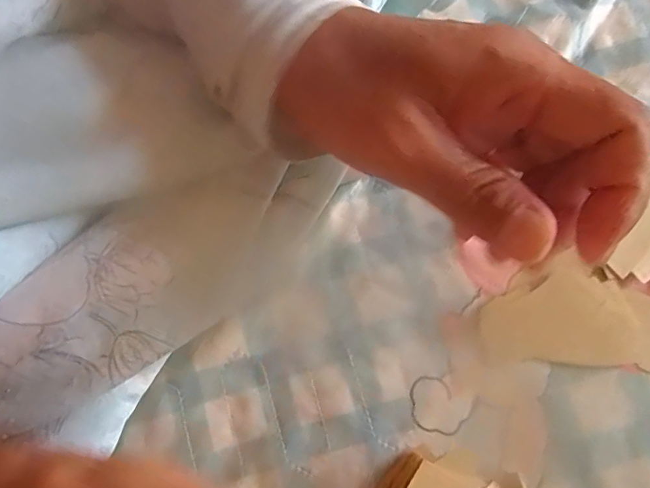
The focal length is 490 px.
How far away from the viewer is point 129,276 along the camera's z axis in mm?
190

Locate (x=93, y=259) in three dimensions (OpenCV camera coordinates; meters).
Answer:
(-0.093, 0.006, 0.190)

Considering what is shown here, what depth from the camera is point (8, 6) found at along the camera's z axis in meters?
0.19

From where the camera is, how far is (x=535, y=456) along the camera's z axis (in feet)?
0.73

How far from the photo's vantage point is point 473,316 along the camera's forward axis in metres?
0.24

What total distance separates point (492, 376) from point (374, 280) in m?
0.07

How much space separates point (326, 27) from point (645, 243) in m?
0.19

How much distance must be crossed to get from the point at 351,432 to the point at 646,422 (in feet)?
0.44

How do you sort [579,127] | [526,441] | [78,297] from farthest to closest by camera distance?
1. [526,441]
2. [78,297]
3. [579,127]

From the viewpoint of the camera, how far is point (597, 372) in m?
0.23

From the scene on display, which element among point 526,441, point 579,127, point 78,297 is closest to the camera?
point 579,127

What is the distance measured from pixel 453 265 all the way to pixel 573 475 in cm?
10.5

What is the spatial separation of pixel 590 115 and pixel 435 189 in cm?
4.7

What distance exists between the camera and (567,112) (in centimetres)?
14.9

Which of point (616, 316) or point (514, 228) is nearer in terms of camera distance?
point (514, 228)

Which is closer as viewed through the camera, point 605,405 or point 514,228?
point 514,228

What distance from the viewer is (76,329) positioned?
191mm

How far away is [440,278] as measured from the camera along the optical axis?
24.2 centimetres

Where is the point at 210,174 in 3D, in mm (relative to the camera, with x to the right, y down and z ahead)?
(-48, -29, 202)

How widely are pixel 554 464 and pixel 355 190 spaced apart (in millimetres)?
154

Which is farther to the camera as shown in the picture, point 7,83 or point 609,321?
point 609,321

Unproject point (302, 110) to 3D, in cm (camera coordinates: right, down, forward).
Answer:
(-0.8, -4.6, 17.0)

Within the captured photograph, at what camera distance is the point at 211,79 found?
19.8 cm
